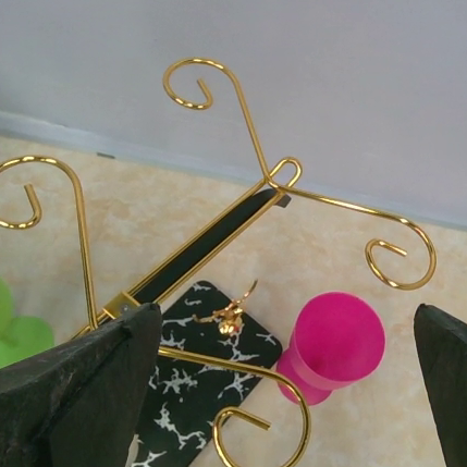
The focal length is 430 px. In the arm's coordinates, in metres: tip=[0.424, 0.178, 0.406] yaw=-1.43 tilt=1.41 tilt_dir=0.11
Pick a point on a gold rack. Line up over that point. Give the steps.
Gold rack: at (125, 299)
Going straight down, the gripper lands at: (236, 440)
Offset right in the image ≈ -0.079 m
Offset up in the image ≈ 0.042 m
Image right, in the arm's axes = (cos(yaw), sin(yaw)) = (cos(-1.43), sin(-1.43)) = (0.140, -0.990)
Image up, in the arm's axes = (-sin(yaw), cos(yaw)) = (0.990, 0.140)
Move = offset right * image right + offset up * image up = -0.079 * (0.140, -0.990) + 0.042 * (0.990, 0.140) = (0.031, 0.084) m
New position = tip + move = (0.424, 0.178) + (0.031, 0.084) = (0.455, 0.262) m
Distance to move = sqrt(0.031^2 + 0.084^2) = 0.090 m
Already lined up (within 0.02 m)? 0.090 >= 0.02, so no
